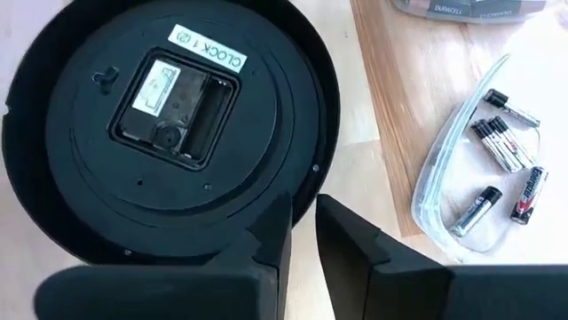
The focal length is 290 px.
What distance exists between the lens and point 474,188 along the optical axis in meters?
0.211

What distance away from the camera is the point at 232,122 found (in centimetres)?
17.9

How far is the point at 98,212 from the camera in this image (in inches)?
7.06

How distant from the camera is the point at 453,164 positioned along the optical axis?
21.3 centimetres

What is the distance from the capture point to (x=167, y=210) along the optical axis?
0.568ft

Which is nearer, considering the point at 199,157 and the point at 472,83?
the point at 199,157

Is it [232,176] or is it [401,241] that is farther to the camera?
[401,241]

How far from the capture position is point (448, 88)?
0.745 feet

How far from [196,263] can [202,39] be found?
0.471 ft

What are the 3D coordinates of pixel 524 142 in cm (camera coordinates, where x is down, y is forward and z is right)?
(-1.4, 21.8, 18.5)

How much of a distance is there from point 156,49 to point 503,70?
262mm

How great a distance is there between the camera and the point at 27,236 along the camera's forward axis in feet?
0.656

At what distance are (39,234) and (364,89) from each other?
260 millimetres

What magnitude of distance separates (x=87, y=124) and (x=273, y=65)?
0.401ft

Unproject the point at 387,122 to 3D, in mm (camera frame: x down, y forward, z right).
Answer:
(-30, 221, 80)

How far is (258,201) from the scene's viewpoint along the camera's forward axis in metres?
0.186
